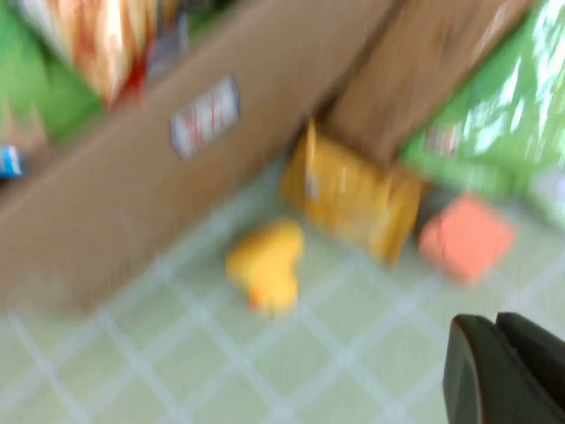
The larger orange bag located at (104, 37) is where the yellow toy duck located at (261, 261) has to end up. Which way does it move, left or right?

left

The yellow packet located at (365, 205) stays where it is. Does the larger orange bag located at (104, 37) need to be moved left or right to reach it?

right

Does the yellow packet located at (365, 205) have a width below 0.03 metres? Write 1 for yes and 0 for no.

0

